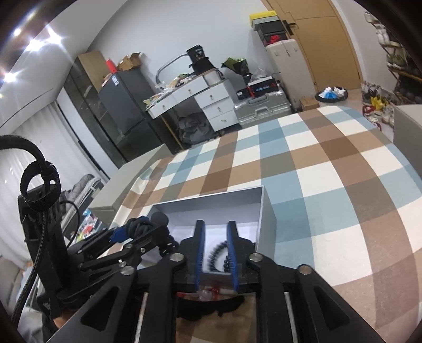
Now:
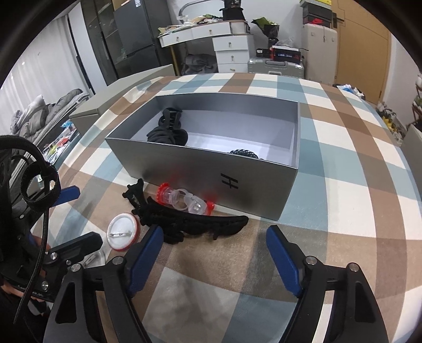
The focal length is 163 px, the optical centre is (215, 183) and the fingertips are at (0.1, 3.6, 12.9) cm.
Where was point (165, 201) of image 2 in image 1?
[183, 296]
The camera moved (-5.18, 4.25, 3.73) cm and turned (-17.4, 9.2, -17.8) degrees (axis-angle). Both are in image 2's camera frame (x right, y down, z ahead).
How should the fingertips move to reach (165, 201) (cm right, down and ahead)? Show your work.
In image 1: (183, 296)
Lens distortion: too large to triangulate
Estimated depth ≈ 14.2 cm
Right of the camera = (x - centre x) · depth / focal length = (165 - 215) · 14.2 / 163 = -4.4 cm
Down from the camera = (y - centre y) · depth / focal length = (201 - 183) · 14.2 / 163 = 1.6 cm
From the fingertips = (right, down, depth) - fingertips = (-4.4, 1.6, 14.2) - (0.1, 3.6, 12.9) = (-4.5, -2.0, 1.3) cm
Between the fingers? no
